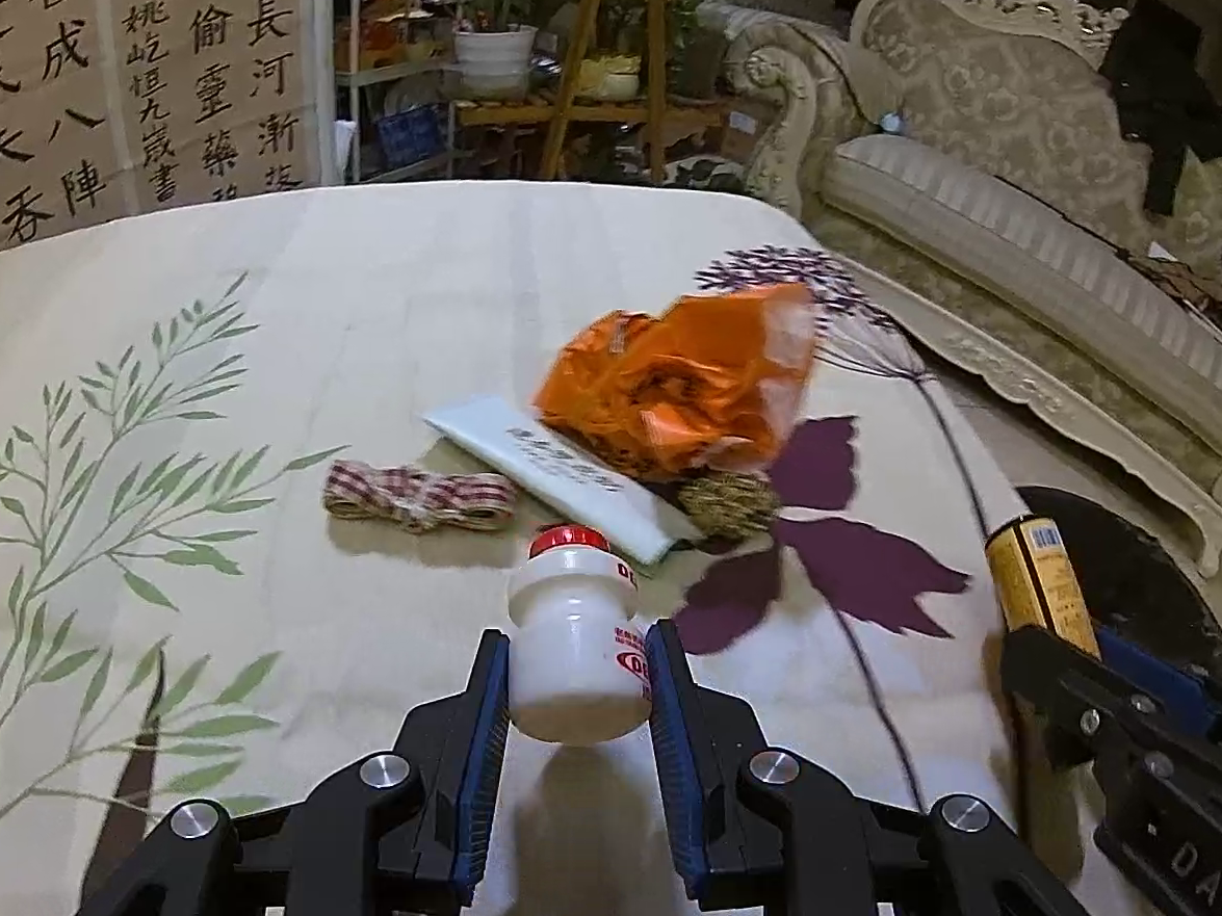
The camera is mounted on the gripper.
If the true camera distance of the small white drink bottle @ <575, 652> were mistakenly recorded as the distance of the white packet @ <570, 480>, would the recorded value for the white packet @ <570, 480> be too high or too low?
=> too low
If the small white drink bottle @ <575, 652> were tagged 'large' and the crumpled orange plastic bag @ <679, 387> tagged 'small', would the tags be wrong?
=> yes
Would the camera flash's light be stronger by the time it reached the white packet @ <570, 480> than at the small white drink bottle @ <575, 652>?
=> no
